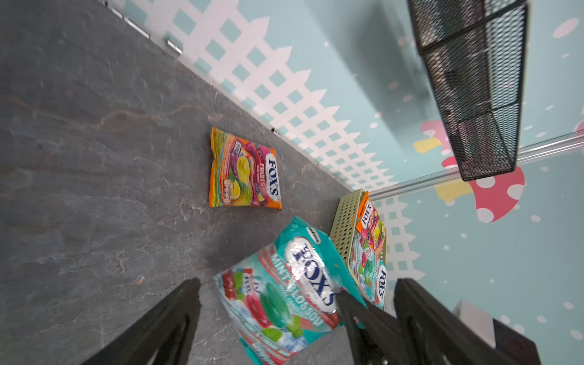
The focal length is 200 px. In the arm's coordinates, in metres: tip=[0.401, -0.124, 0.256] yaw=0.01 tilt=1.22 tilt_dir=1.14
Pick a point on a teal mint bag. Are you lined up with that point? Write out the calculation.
Teal mint bag: at (278, 290)
Spot straight below the gripper: (131, 303)
Gap right in the picture ≈ 0.108 m
Gap up in the picture ≈ 0.011 m
Picture right, in the arm's axes = (cos(yaw), sin(yaw)) = (cos(0.01), sin(0.01)) = (1.000, 0.010)
Picture up, in the arm's axes = (-sin(yaw), cos(yaw)) = (-0.010, 1.000)
Move = gap right × picture right + gap up × picture up = 0.108 × (1.000, 0.010) + 0.011 × (-0.010, 1.000) = (0.108, 0.012) m
Goal = tip + move = (0.401, -0.124) + (0.108, 0.012) = (0.509, -0.112) m
Length of the move = √(0.108² + 0.012²) = 0.109 m
Lined up (within 0.02 m)? 0.109 ≥ 0.02, so no
